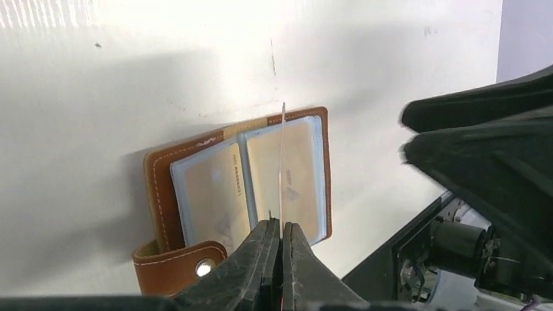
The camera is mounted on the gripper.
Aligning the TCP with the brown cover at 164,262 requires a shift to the left.
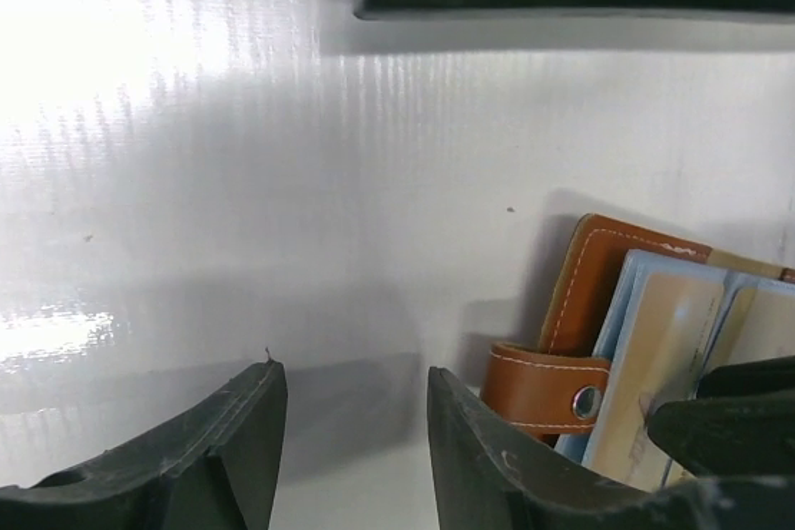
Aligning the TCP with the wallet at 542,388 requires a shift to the right.
